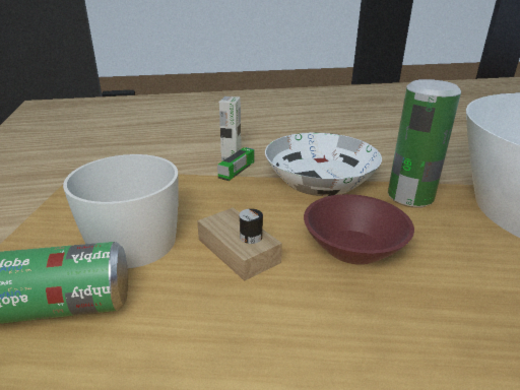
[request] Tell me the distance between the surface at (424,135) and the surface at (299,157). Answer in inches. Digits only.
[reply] 7.2
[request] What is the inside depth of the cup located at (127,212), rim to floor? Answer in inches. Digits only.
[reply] 2.7
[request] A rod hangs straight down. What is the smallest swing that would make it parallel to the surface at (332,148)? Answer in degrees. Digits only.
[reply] 37
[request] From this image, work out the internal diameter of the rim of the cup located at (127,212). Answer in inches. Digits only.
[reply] 3.6
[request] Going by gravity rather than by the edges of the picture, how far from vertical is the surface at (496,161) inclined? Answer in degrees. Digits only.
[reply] 17
